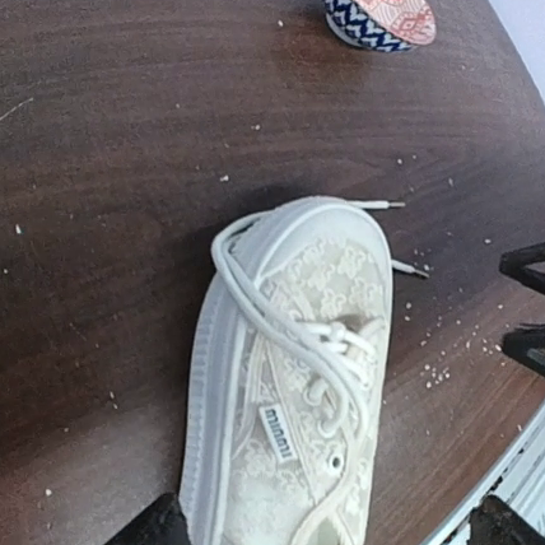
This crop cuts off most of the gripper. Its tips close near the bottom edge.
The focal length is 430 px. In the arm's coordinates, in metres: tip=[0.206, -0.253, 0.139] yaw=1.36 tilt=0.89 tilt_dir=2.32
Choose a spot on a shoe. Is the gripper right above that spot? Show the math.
Shoe: pixel (290, 349)
Where the gripper would land: (198, 468)
Offset right in the image: about 0.028 m
Offset up in the image: about 0.053 m
Image right, in the arm's axes = (cos(yaw), sin(yaw)) = (cos(1.36), sin(1.36)) = (0.209, 0.978)
Image up, in the arm's axes = (-sin(yaw), cos(yaw)) = (-0.978, 0.209)
Move = offset right * image right + offset up * image up = 0.028 * (0.209, 0.978) + 0.053 * (-0.978, 0.209) = (-0.046, 0.038) m
Goal = tip + move = (0.206, -0.253) + (-0.046, 0.038) = (0.160, -0.215) m
Distance to move = sqrt((-0.046)^2 + 0.038^2) = 0.060 m
Lined up (within 0.02 m)? 0.060 >= 0.02, so no
